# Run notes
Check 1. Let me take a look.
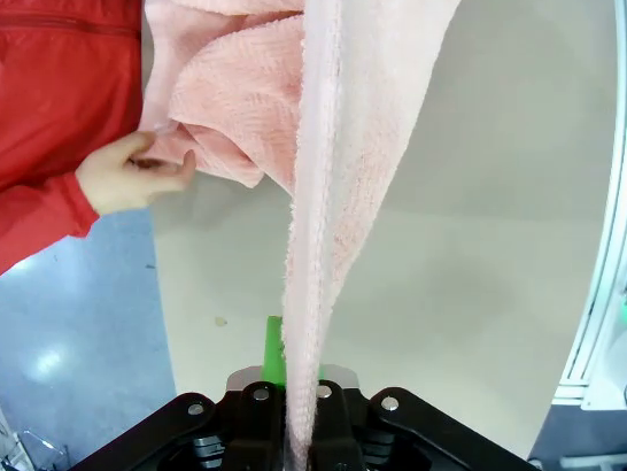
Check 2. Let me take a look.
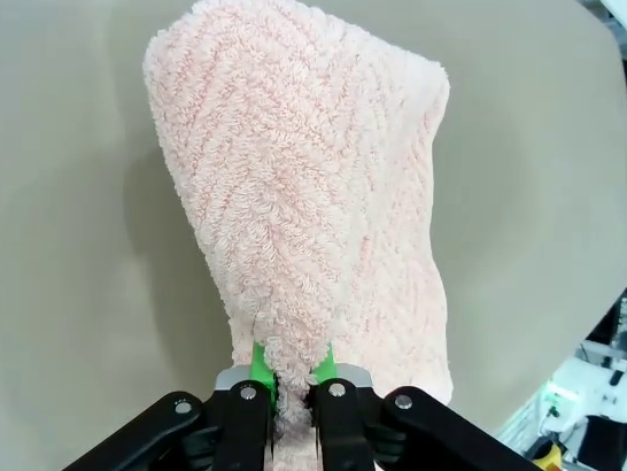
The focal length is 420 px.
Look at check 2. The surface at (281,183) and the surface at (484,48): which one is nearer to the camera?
The surface at (281,183)

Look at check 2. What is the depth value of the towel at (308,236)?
Approx. 12.3 cm

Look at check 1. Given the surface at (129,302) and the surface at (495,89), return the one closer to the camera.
The surface at (495,89)

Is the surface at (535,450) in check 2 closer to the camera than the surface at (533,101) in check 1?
No

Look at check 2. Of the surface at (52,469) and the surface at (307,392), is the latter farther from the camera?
No

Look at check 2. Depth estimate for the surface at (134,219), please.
Approx. 20.3 cm

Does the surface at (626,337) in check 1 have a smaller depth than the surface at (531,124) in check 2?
No

